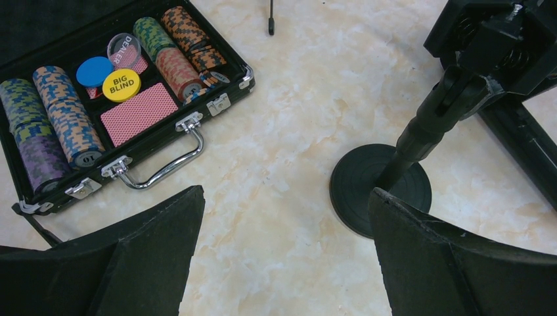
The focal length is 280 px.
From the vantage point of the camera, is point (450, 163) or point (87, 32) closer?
point (450, 163)

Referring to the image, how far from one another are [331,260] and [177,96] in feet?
0.868

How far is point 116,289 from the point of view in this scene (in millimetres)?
75

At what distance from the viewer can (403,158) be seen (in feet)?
0.729

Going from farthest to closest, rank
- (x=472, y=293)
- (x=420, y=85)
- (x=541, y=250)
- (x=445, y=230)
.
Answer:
(x=420, y=85)
(x=541, y=250)
(x=445, y=230)
(x=472, y=293)

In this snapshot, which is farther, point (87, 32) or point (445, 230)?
point (87, 32)

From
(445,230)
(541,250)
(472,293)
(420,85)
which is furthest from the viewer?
(420,85)

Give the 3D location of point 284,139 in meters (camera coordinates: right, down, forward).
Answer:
(0.001, -0.023, 0.357)

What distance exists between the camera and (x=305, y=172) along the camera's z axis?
33.8 cm

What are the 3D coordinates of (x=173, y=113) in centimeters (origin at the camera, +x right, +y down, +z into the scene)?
(-12.9, -5.2, 33.3)

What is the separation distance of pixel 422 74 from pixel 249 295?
353 mm

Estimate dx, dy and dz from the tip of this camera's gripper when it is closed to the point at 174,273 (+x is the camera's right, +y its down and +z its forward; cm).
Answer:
(-4.3, 2.6, -3.7)

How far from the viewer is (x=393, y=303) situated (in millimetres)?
114

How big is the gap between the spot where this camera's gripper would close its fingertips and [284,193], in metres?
0.181

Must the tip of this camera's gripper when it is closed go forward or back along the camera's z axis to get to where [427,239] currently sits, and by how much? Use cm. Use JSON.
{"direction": "back", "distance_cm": 6.4}

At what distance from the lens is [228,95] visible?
35.3cm

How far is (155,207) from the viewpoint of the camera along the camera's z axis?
4.46 inches

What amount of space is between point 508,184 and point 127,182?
1.417ft

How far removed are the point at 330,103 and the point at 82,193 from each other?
31.4 cm

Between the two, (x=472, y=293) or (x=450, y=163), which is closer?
(x=472, y=293)

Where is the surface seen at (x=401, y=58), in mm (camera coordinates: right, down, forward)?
(168, -141, 400)

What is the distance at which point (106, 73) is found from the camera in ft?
1.273

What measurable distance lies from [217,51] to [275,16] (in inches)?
4.98

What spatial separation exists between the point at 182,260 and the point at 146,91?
12.48 inches

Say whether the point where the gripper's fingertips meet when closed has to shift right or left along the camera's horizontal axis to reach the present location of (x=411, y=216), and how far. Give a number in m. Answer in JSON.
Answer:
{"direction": "right", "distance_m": 0.046}

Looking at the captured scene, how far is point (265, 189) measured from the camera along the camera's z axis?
33.2 cm

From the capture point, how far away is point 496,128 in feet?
1.076
